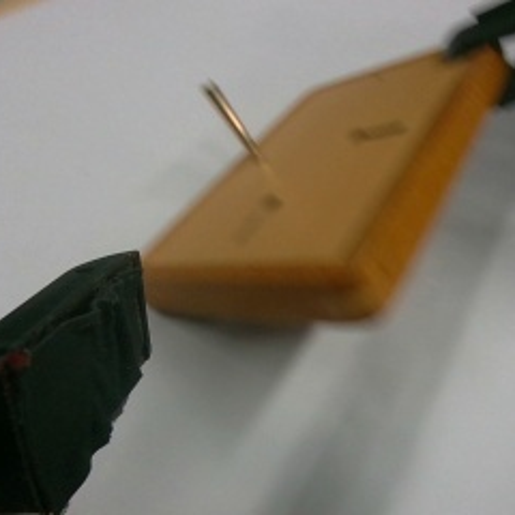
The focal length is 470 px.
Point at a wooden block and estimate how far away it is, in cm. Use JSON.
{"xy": [340, 202], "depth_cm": 16.5}
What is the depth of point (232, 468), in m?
0.170
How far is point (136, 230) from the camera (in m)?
0.230
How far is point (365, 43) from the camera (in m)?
0.368
